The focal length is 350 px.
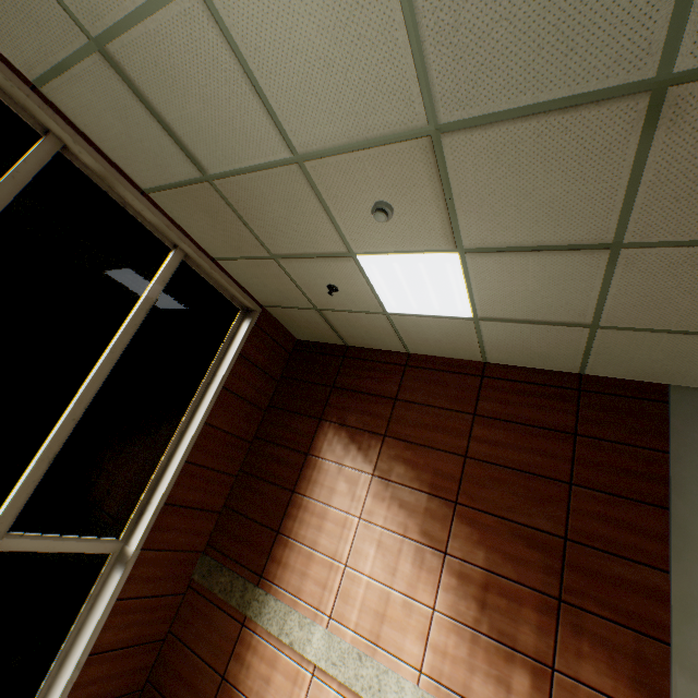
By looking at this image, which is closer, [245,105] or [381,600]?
[245,105]

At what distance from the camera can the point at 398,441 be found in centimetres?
432

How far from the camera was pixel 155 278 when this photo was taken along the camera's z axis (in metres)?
3.88

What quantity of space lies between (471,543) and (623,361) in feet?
7.63

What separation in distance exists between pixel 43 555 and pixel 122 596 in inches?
39.1

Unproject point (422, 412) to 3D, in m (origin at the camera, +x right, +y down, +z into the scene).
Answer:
(0.92, 0.80, 4.37)

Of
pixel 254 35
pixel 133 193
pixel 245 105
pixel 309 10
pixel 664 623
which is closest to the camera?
pixel 309 10

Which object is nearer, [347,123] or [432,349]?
[347,123]

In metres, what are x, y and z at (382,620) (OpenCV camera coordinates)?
(0.33, 2.72, 3.50)

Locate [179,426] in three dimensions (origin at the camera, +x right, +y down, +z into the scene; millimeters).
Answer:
(-2116, 973, 4355)

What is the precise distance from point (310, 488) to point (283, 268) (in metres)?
2.77

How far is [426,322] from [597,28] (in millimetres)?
2718

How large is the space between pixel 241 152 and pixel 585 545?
4.43 meters

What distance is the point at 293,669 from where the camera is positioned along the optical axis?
142 inches

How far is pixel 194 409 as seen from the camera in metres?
4.49

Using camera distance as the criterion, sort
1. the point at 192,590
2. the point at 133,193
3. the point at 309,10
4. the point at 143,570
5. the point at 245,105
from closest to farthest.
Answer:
1. the point at 309,10
2. the point at 245,105
3. the point at 133,193
4. the point at 143,570
5. the point at 192,590

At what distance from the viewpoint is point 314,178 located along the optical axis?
262 centimetres

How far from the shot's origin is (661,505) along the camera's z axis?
3078mm

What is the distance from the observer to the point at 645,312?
107 inches

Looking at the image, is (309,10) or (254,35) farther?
(254,35)

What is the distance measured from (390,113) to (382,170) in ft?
1.27

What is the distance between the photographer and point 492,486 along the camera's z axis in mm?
3674

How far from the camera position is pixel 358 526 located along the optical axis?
403cm
